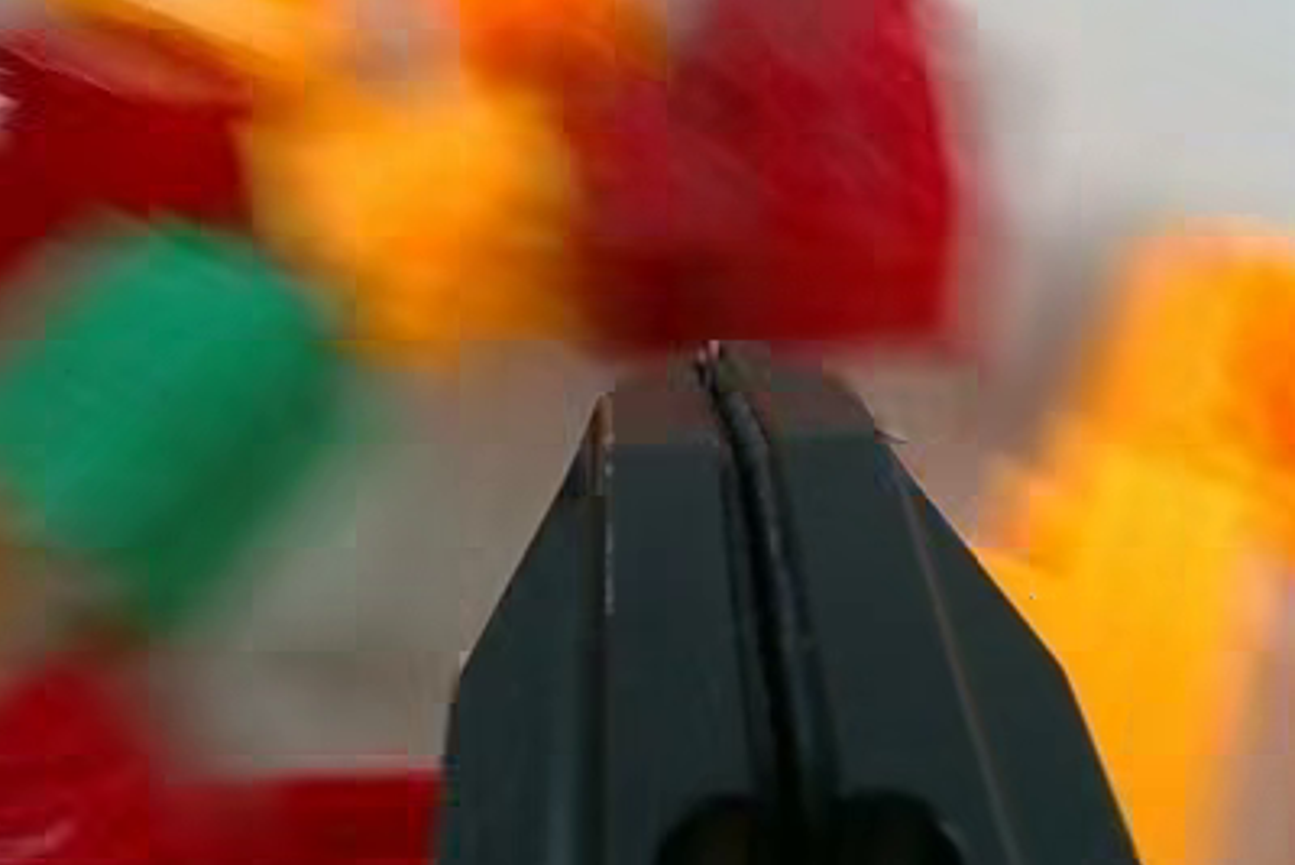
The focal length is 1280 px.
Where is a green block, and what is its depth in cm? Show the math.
Location: (147, 422)
Edges: (27, 538), (298, 279)
Apparent size = √((298 - 27)² + (538 - 279)²) = 375 px
Real size ≈ 4.0 cm
Distance = focal length · real size / apparent size = 1280 · 4.0 / 375 = 13.7 cm
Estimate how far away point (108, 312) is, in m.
0.144
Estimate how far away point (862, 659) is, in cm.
6.2
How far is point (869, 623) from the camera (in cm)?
6.4
